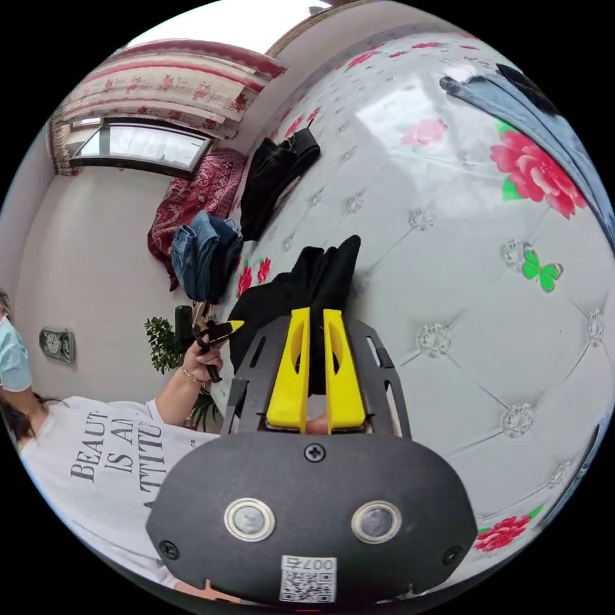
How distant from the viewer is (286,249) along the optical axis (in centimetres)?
36.2

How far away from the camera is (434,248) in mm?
141

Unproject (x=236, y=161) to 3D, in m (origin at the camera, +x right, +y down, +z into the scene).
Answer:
(-0.594, -1.217, 1.070)

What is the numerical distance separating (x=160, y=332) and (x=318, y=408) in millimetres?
1147

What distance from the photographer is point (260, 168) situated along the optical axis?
0.376 metres

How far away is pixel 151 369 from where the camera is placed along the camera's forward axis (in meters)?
1.076

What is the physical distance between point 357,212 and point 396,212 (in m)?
0.063

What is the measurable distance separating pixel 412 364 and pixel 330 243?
19.8 cm

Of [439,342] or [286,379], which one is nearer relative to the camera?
[286,379]

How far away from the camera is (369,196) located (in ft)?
0.679

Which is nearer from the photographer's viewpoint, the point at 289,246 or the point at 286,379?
the point at 286,379

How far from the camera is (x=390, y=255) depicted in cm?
17.9

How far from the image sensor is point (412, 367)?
14.6 centimetres

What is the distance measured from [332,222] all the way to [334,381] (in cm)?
25.4

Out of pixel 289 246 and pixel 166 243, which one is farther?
pixel 166 243

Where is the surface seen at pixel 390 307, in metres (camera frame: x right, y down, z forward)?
(0.083, -0.006, 0.173)

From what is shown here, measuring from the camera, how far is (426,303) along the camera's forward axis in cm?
14.5
